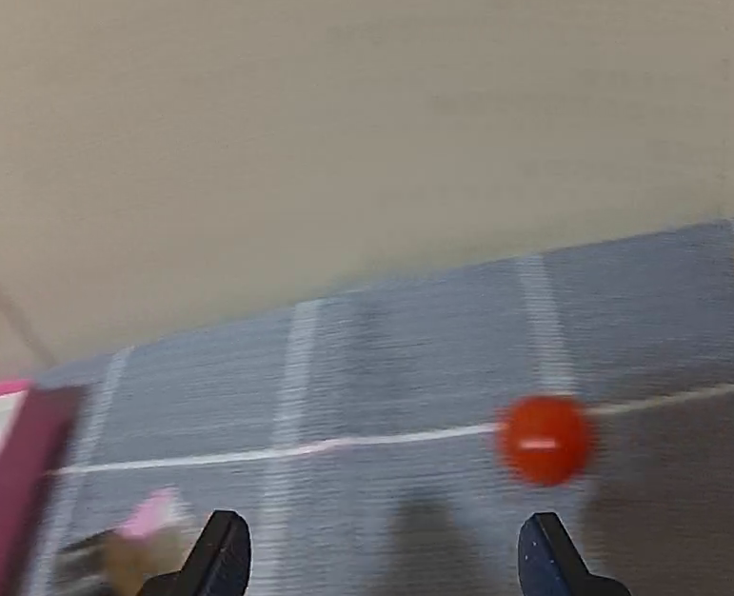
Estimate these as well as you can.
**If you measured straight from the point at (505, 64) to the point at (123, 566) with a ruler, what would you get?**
8.9 inches.

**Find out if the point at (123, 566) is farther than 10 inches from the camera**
No.

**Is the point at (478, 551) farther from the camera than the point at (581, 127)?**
No.

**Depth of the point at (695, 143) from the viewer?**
8.8 inches.

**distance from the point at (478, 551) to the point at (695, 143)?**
7.6 inches.

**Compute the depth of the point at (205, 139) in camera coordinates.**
9.2 inches.

